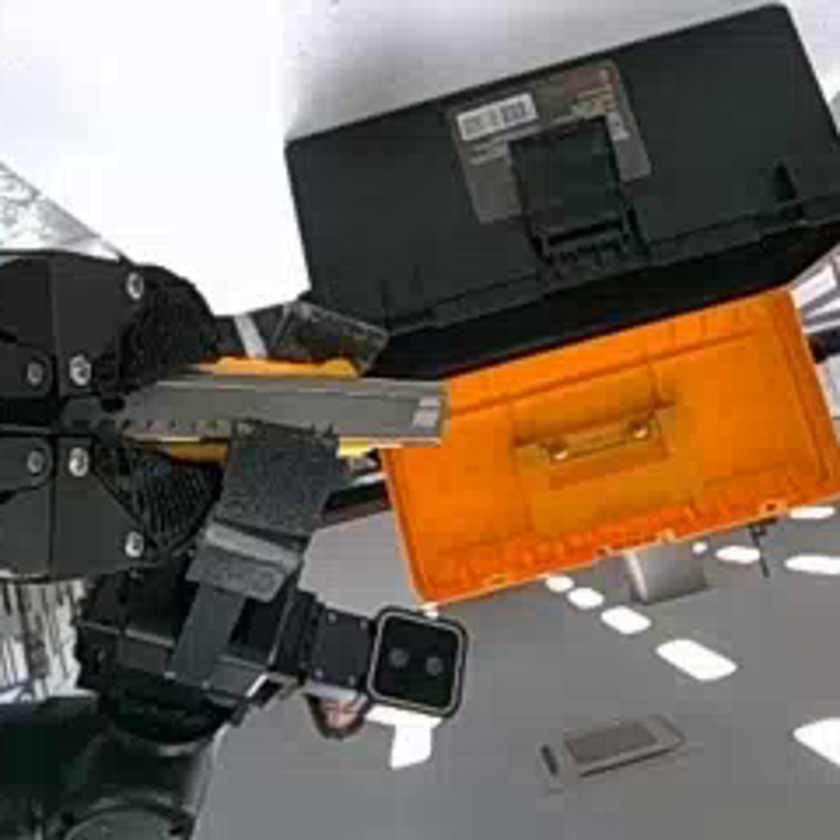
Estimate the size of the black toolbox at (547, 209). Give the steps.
Physical size: about 32.4 cm
Opposite edges: (314, 274), (834, 130)
Size in the image = sqrt((834 - 314)^2 + (274 - 130)^2) = 540 px
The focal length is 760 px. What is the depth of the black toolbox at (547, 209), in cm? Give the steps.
Distance from the camera = focal length * physical size / size in the image = 760 * 32.4 / 540 = 45.6 cm
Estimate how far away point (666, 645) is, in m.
6.054
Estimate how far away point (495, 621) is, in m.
8.252
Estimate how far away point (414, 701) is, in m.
0.360
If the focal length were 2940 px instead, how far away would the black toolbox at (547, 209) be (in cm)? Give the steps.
Distance from the camera = focal length * physical size / size in the image = 2940 * 32.4 / 540 = 176.4 cm
